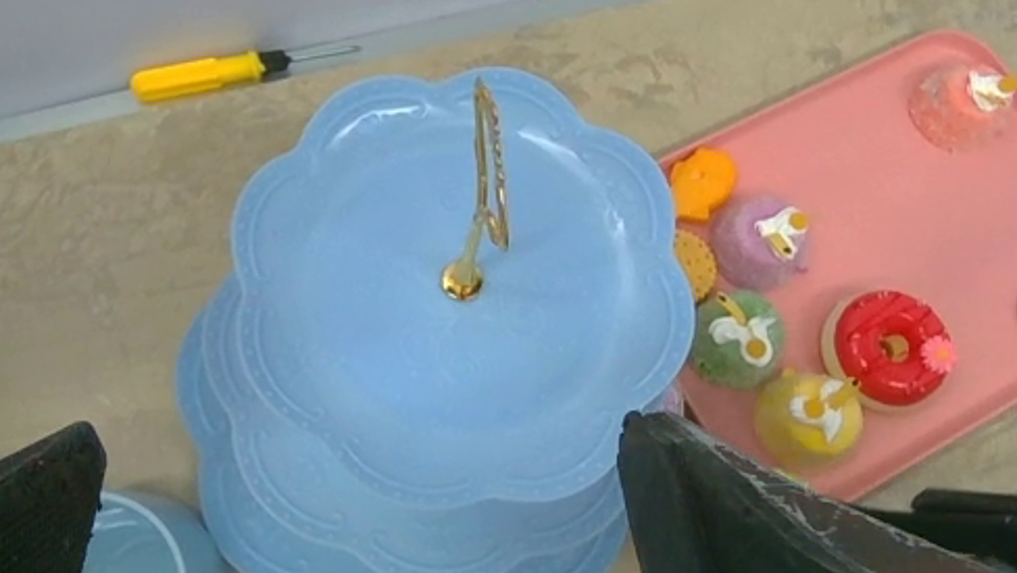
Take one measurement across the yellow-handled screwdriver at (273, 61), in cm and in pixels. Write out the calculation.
Real span ≈ 14.8 cm
Opposite edges: (132, 89), (357, 46)
Span in the image = √((357 - 132)² + (89 - 46)²) = 229 px
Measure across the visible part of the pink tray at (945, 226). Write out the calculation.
Real span ≈ 22.7 cm
Opposite edges: (844, 73), (1002, 408)
Span in the image = √((1002 - 844)² + (408 - 73)²) = 370 px
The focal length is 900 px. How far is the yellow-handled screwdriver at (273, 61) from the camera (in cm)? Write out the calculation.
Depth = focal length · real span / span in the image = 900 · 14.8 / 229 = 58.2 cm
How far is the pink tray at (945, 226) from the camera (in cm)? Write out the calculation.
Depth = focal length · real span / span in the image = 900 · 22.7 / 370 = 55.2 cm
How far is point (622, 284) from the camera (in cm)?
31.1
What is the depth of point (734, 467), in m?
0.116
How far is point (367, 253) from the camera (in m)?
0.314
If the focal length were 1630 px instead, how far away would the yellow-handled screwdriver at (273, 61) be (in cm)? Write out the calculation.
Depth = focal length · real span / span in the image = 1630 · 14.8 / 229 = 105.3 cm
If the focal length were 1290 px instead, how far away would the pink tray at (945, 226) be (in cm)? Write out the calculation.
Depth = focal length · real span / span in the image = 1290 · 22.7 / 370 = 79.1 cm
